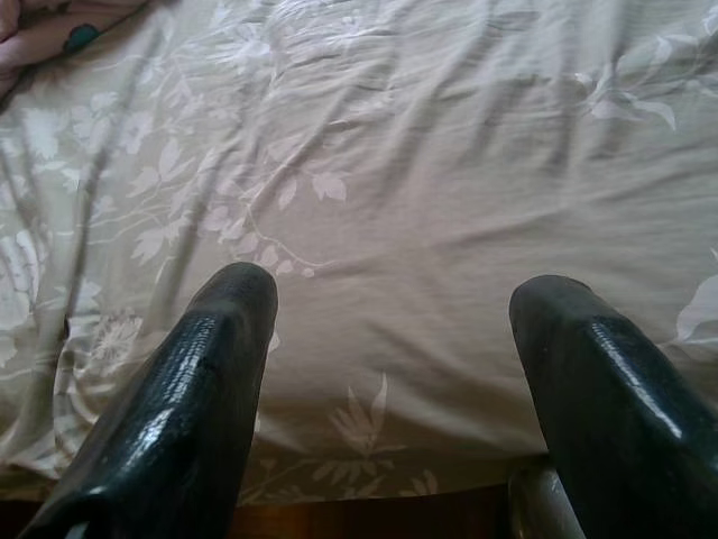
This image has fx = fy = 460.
Depth to the spot at (199, 60), please.
Around 0.542 metres
how far is the spot at (199, 60) from the spot at (485, 52) in real life
Around 0.338 metres
Tell me how far into the scene the spot at (347, 175) sits, measured from the camera.
Around 0.410 metres
Say how far the spot at (18, 272) is from the spot at (693, 250).
Around 0.594 metres
For this image, determine the depth of the spot at (550, 154).
Around 0.369 metres
Could you estimate how far the spot at (18, 272) is from the camera?
Around 0.449 metres
Which is closest to the camera between the spot at (693, 250) and the spot at (485, 52)?
The spot at (693, 250)
